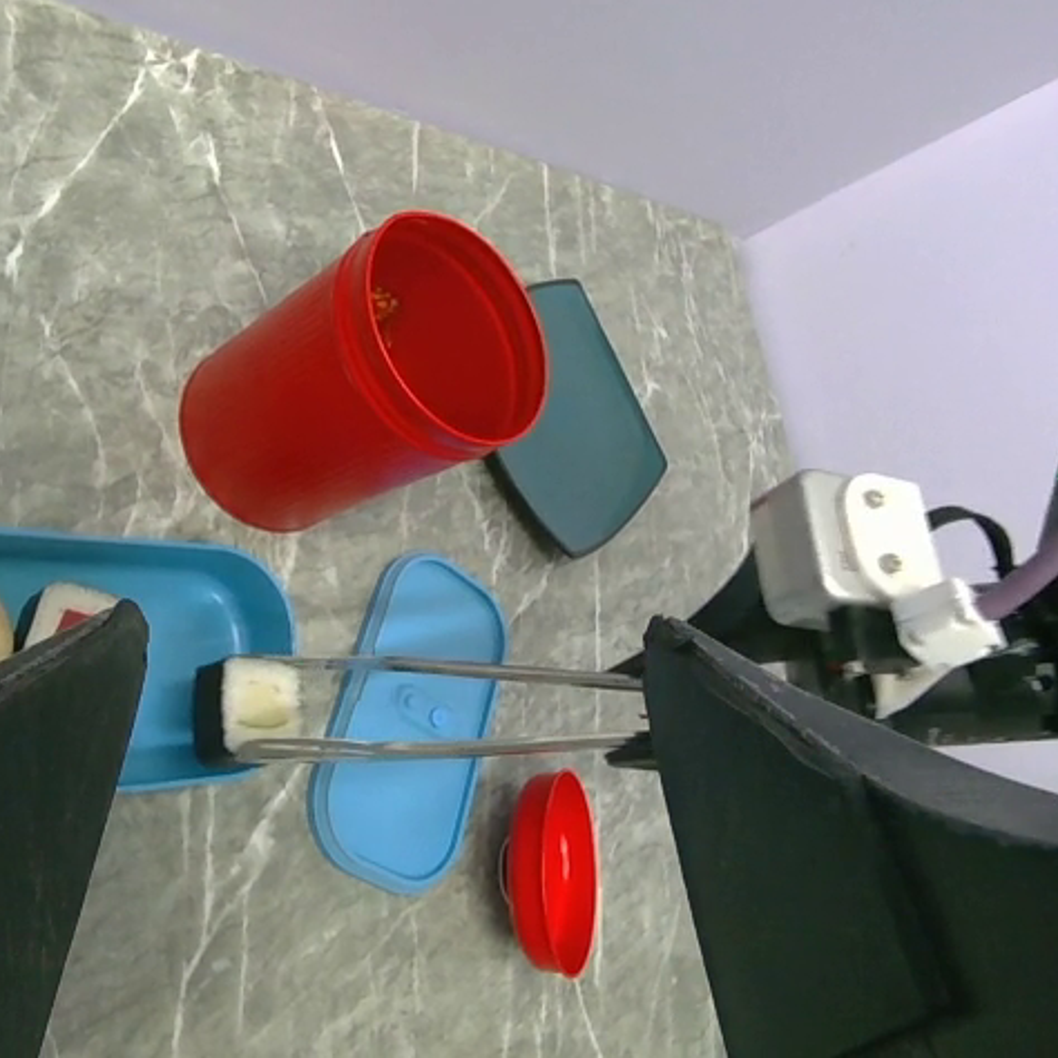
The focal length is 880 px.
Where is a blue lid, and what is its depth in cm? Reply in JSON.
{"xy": [411, 815], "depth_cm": 47.0}
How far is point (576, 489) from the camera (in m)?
0.629
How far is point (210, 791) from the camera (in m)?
0.405
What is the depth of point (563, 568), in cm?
62.1
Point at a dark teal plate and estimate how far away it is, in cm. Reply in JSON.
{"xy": [585, 422], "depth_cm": 65.8}
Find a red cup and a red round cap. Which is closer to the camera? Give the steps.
Red cup: at (364, 389), depth ≈ 34.5 cm
Red round cap: at (561, 869), depth ≈ 49.0 cm
Comparison: 34.5 < 49.0
Closer to the camera: red cup
